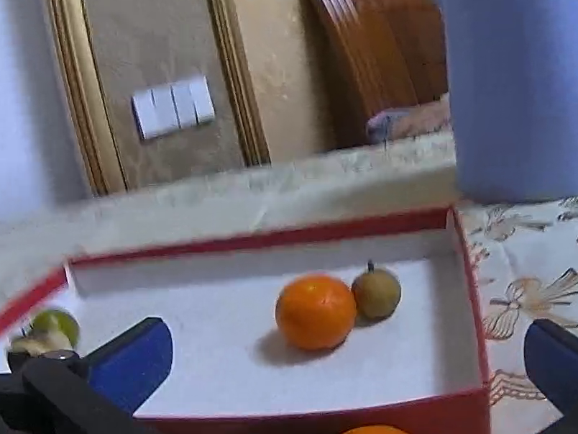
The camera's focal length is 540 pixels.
Q: Suppose the planner mirrors the frame horizontally. Which side, left or right, holds the green fruit near (377, 289)?
A: left
Q: If the robot shifts sideways to the camera's right, does it go away from or toward the blue jug?
A: toward
Q: In 'from the camera, the orange near (317, 306) is on the ___ of the blue jug', which option is correct, left or right?
A: left
Q: Suppose a depth sensor's output is colored so far things are bright and near things are dark. Which of the blue jug or the orange near (317, 306) shows up darker?
A: the orange
Q: Sweeping a ruler's edge bottom-to-top across the picture, which object does it meet first, the orange near (317, 306) or the blue jug?
A: the orange
